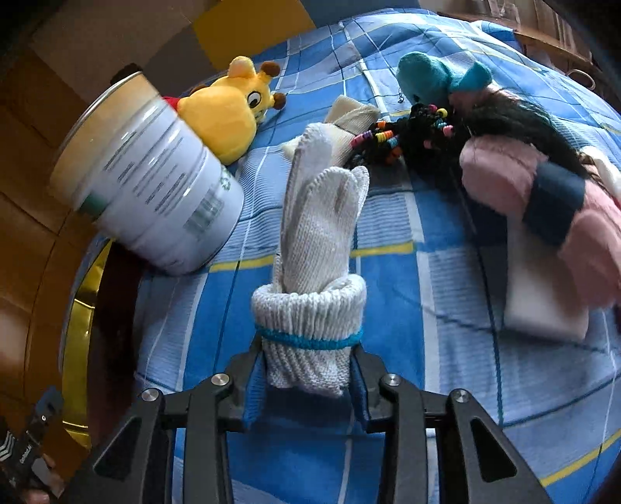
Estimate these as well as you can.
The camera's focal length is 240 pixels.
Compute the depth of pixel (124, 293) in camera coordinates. ~226 millimetres
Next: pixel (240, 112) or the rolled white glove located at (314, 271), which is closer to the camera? the rolled white glove located at (314, 271)
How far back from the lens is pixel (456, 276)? ~114 millimetres
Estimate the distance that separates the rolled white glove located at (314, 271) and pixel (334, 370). ~42 millimetres
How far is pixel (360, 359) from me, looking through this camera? ~92 millimetres
